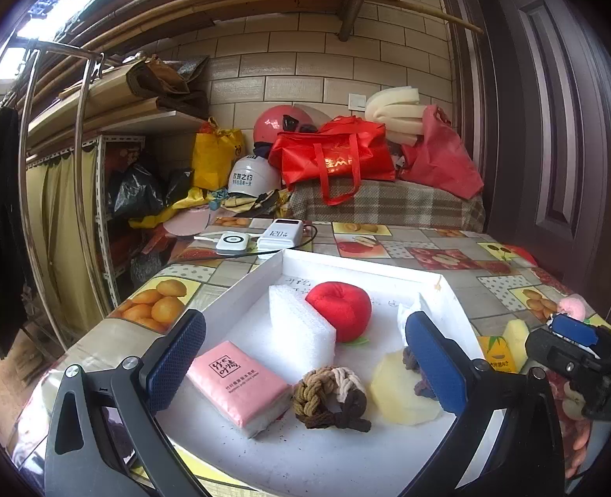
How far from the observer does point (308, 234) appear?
1.910 feet

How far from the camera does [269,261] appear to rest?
32.8cm

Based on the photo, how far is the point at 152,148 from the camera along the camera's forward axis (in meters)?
0.949

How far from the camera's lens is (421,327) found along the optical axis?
9.3 cm

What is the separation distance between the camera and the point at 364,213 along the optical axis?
2.585 feet

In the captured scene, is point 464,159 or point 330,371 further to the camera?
point 464,159

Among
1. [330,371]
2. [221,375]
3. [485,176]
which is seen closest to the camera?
[221,375]

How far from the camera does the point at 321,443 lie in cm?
12.6

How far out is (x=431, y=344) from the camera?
3.24 inches

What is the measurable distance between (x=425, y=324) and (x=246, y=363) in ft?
0.423

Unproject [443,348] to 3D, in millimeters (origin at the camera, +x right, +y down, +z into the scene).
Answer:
(53, 38, 75)

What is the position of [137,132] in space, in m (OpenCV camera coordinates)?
(-0.730, -0.501, 0.768)

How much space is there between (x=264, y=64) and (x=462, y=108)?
0.952m

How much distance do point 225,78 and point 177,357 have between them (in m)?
1.265

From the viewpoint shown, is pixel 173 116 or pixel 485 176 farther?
pixel 485 176

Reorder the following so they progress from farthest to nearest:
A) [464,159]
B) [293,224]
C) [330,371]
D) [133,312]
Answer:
[464,159], [293,224], [133,312], [330,371]

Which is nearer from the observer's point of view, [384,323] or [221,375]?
[221,375]

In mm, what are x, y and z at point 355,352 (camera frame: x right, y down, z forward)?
(49, 102, 219)

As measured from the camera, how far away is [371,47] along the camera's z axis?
0.853m

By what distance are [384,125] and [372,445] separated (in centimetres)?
85.4

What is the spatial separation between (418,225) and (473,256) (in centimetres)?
30.8

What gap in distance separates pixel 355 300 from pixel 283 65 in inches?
45.35

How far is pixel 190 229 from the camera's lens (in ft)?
2.560
